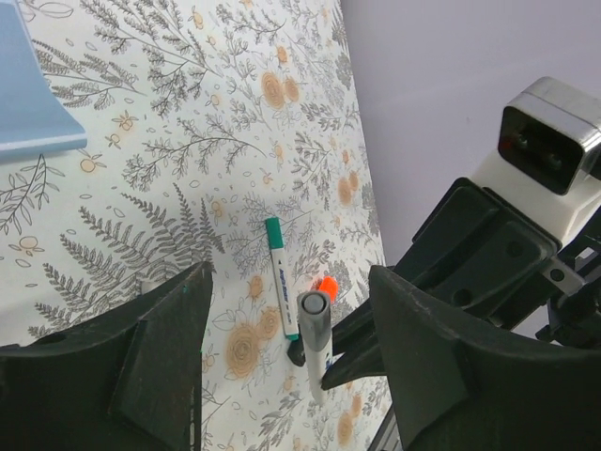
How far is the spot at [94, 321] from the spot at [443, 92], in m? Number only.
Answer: 0.613
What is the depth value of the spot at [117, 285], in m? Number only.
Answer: 0.227
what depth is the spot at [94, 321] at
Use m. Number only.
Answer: 0.087
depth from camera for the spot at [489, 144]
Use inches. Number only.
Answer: 21.9
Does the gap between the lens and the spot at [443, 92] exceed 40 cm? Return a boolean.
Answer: True
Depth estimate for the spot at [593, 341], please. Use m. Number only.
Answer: 0.227
